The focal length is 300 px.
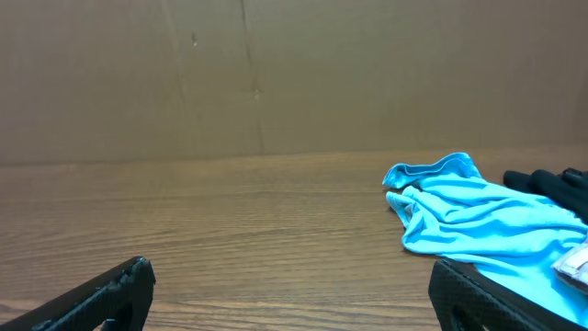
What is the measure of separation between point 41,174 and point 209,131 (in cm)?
39.5

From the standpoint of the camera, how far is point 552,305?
0.887 ft

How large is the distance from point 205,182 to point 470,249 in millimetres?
428

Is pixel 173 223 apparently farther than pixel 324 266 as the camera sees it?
Yes

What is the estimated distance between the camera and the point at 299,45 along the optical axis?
0.544m

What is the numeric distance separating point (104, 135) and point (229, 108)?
0.978ft

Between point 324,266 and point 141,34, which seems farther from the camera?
point 141,34

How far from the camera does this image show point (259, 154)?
25.46 inches

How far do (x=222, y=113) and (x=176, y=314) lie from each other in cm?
40.5

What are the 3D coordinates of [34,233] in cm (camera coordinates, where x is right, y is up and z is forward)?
(-39.3, -10.5, 45.1)

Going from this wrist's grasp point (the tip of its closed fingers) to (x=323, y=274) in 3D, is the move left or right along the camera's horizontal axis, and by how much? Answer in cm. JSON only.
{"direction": "right", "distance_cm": 3.7}

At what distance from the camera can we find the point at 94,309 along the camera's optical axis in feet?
0.224

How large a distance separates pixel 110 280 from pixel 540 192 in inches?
18.75

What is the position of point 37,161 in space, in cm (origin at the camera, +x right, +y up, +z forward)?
(-60.2, 0.5, 69.9)

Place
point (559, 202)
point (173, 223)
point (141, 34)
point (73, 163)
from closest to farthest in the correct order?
point (559, 202) → point (173, 223) → point (141, 34) → point (73, 163)

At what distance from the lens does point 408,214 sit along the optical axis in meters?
0.390

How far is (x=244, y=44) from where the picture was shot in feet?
1.804

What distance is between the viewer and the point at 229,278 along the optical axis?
1.112ft

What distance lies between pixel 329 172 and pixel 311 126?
0.113 m

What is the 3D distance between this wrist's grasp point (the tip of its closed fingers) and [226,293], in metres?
0.258

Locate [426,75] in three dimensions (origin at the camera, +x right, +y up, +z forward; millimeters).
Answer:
(252, 164, 551)

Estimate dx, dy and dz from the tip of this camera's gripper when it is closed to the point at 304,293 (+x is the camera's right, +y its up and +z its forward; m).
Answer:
(0.014, -0.101, 0.217)

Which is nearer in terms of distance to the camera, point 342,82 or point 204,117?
point 342,82

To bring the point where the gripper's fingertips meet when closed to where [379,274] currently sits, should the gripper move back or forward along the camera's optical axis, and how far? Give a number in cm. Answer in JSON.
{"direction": "forward", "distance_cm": 23.2}

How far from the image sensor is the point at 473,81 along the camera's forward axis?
54.9 centimetres

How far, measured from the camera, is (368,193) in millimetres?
475

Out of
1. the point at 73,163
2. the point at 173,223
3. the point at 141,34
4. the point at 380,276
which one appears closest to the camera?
the point at 380,276
